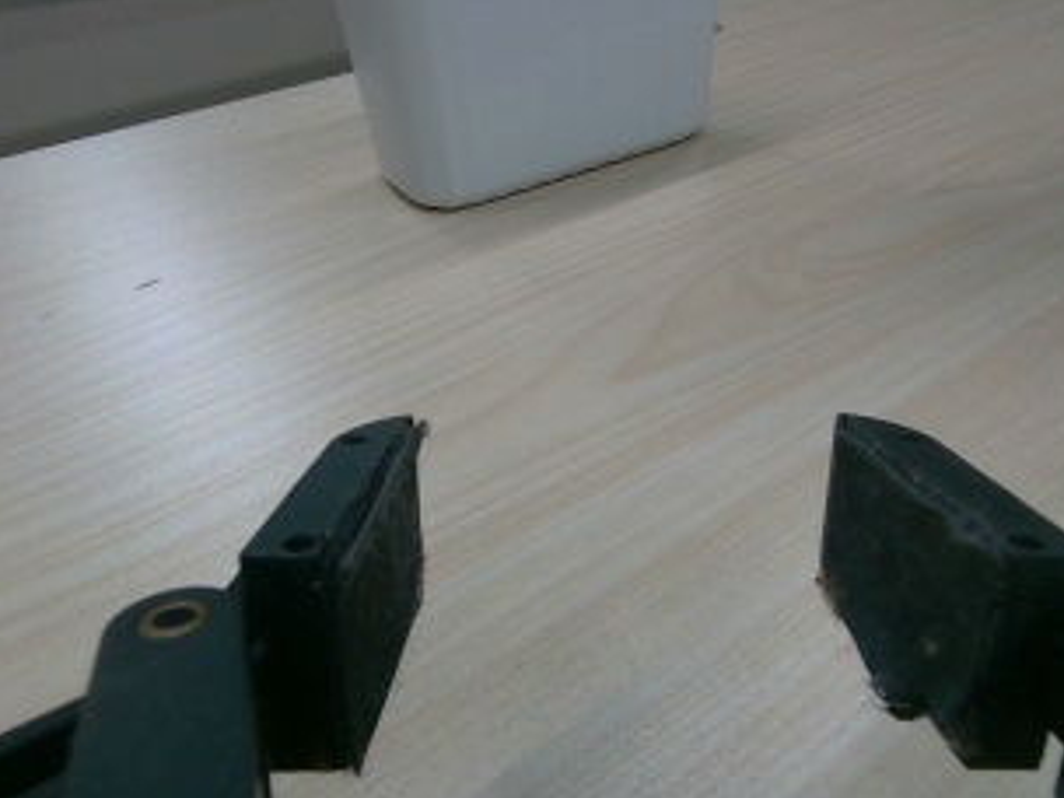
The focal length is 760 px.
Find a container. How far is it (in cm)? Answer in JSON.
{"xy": [523, 89], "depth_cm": 27.7}
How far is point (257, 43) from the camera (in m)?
1.401
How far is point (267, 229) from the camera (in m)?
0.295
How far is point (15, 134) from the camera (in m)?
1.261
